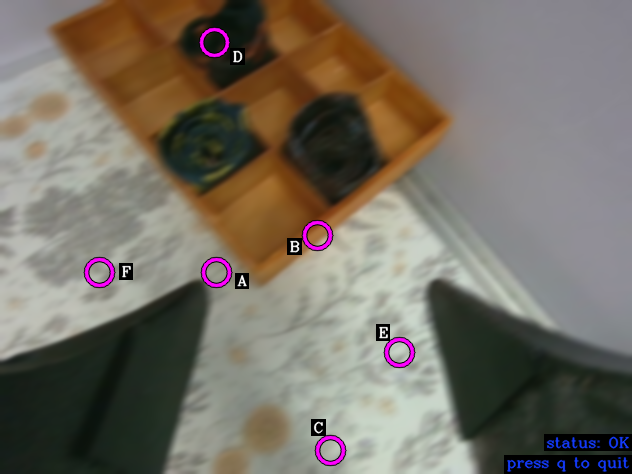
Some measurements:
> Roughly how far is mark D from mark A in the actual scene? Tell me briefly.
About 23.9cm apart.
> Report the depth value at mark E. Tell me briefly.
36.4cm, roughly.
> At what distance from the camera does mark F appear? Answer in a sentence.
It's 36.1cm away.
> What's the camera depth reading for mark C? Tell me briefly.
About 32.9cm.
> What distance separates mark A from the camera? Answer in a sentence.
It's roughly 37.2cm from the lens.
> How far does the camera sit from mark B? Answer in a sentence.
Its depth is about 36.8cm.
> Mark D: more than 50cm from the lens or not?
Nope.
